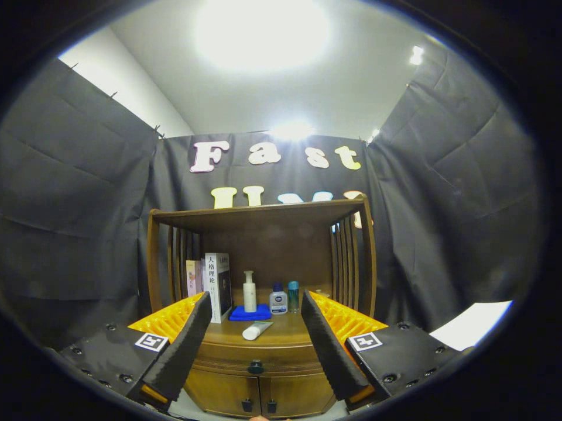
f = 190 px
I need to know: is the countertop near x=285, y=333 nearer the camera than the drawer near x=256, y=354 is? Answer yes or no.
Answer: no
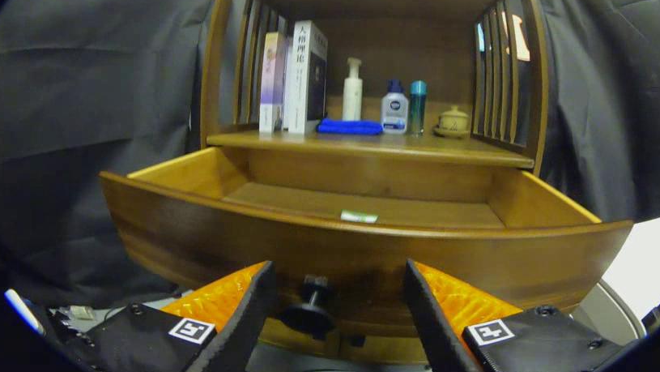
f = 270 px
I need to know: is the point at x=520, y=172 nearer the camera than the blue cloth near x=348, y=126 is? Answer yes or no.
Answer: yes
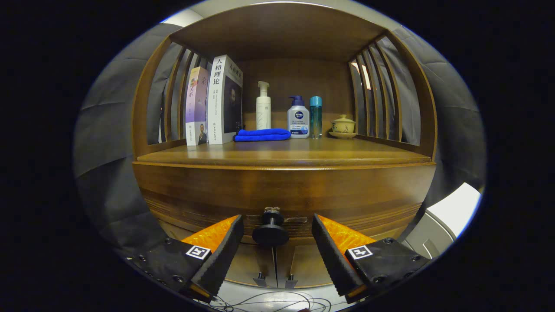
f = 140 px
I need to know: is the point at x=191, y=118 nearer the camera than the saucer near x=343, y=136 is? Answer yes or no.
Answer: yes
